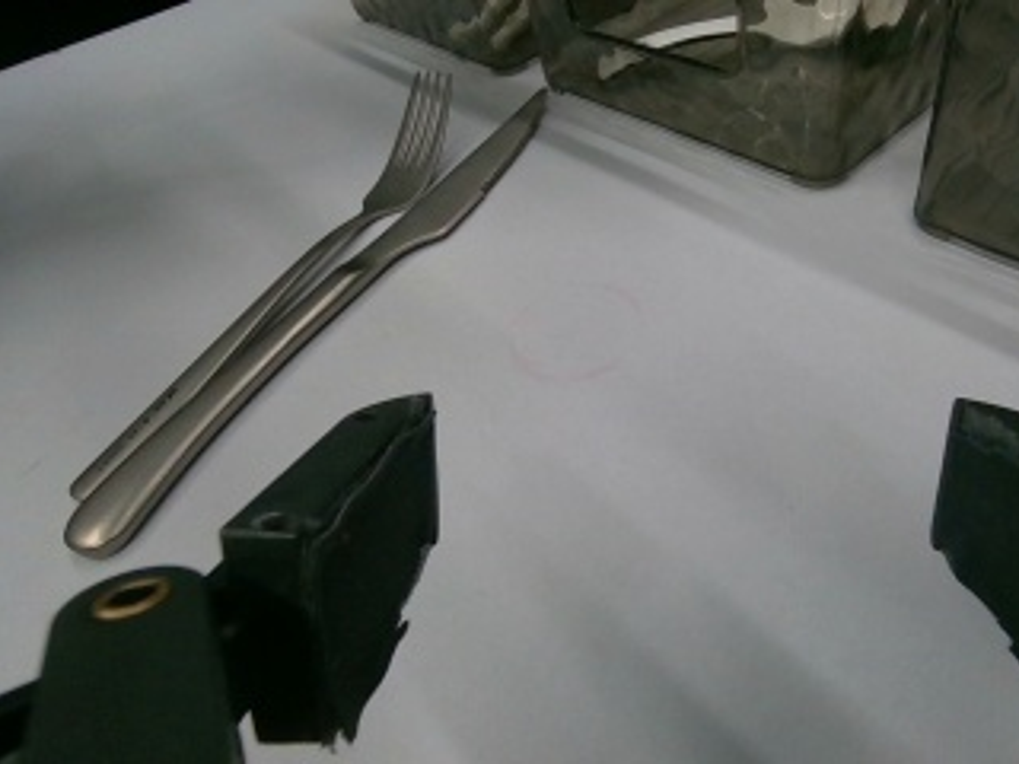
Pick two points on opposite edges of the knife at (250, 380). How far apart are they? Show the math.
Physical size ≈ 22.2 cm
Endpoints: (75, 549), (544, 99)
Apparent size = √((544 − 75)² + (549 − 99)²) = 650 px
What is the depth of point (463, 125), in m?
0.293
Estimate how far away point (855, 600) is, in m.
0.138
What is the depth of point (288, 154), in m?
0.302
